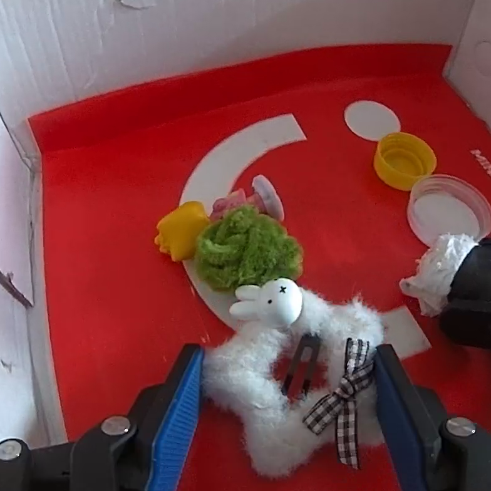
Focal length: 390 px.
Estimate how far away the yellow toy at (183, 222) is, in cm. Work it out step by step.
Real span: about 2.2 cm
Endpoints: (168, 254), (194, 201)
Span in the image = sqrt((194 - 168)^2 + (254 - 201)^2) = 59 px
Depth = focal length * real span / span in the image = 390 * 2.2 / 59 = 14.5 cm
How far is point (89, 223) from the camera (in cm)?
15.2
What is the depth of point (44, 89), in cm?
14.1
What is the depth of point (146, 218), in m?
0.156
